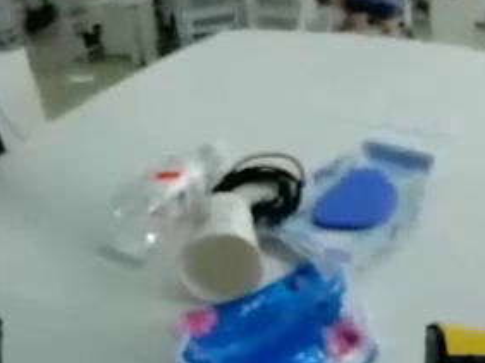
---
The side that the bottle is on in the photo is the left.
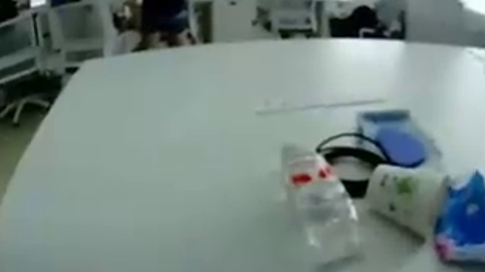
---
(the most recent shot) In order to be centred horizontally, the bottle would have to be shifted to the left.
